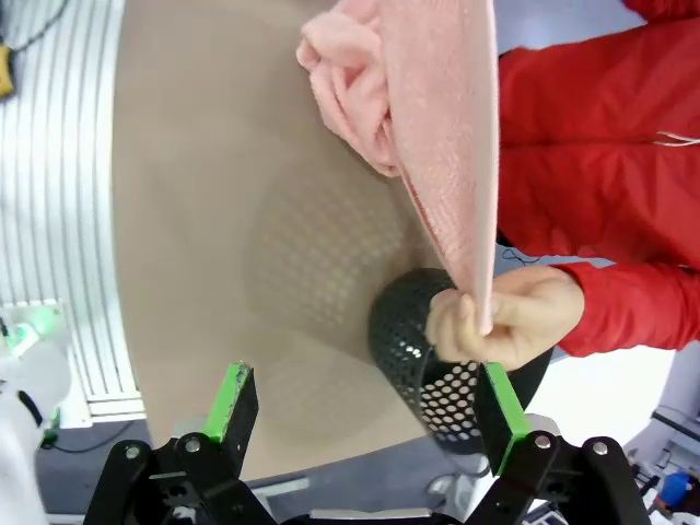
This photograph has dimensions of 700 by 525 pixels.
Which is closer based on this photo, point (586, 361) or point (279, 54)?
point (279, 54)

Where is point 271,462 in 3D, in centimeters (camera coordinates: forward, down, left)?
(60.4, 32.4, 13.4)

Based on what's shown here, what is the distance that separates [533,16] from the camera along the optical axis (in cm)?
166.8

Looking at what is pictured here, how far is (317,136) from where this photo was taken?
0.52 meters

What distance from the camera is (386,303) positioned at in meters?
0.57

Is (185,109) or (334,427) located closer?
(185,109)

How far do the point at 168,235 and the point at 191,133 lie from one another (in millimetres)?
134

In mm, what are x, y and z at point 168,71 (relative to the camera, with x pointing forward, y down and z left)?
(425, -254, 234)

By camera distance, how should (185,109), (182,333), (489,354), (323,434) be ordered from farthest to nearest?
(323,434), (182,333), (185,109), (489,354)

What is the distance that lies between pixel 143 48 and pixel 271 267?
1.146 ft

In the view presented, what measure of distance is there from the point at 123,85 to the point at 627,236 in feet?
2.31

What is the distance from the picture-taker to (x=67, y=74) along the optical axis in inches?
18.49

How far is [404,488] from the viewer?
202.6 centimetres

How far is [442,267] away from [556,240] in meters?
0.20

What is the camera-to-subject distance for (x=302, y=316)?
0.57 m

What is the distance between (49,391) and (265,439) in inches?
13.96

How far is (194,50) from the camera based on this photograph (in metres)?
0.43

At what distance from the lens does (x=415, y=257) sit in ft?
2.05

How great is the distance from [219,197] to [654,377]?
5.478 ft

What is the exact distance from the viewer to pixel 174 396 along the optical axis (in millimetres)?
516

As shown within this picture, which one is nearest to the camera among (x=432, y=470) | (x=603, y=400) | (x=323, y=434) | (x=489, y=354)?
(x=489, y=354)

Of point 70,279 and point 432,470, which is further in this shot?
point 432,470

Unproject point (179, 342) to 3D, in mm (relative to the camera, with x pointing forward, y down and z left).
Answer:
(505, 101, 237)
